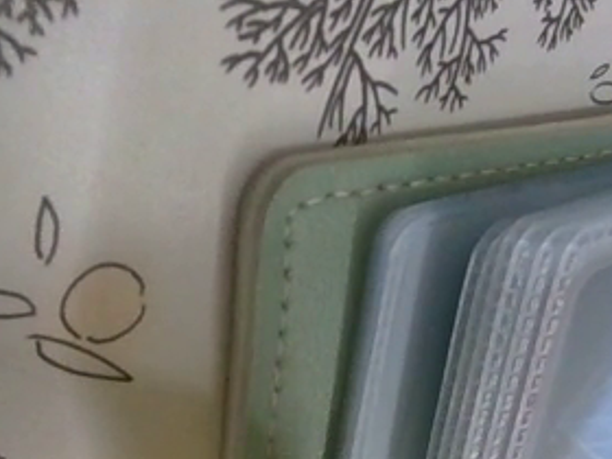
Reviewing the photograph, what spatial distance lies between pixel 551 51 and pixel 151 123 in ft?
0.15

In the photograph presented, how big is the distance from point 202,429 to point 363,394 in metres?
0.02

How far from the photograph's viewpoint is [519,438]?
0.08 metres

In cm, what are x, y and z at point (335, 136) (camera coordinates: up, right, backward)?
(0.8, 0.3, -7.6)

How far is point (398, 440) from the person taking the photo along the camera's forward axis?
8.9 centimetres

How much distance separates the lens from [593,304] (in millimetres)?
80

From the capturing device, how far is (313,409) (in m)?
0.08

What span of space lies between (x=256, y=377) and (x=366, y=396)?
0.48 inches

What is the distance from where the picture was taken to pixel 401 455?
0.295ft

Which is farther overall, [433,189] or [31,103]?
[433,189]

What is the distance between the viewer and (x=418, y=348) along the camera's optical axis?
0.280ft

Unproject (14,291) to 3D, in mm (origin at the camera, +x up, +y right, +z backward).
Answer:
(-5, -22, -62)

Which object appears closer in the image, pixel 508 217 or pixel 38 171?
pixel 38 171

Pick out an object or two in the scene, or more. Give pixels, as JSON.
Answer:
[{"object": "clear sleeves", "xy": [484, 381]}]

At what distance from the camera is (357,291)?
0.08 m

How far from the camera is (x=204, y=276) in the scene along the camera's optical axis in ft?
0.24
